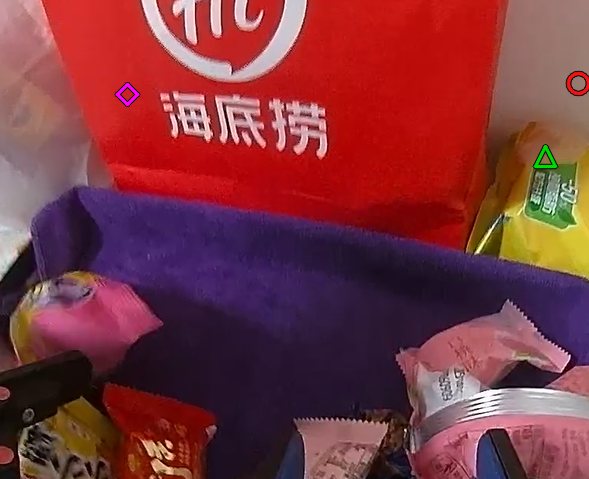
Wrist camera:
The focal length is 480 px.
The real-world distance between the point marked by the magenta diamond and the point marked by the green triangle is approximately 23.1 cm.
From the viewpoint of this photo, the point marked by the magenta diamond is 24.3 cm away.
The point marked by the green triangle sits 23.9 cm from the camera.
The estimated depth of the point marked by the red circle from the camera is 24.4 cm.
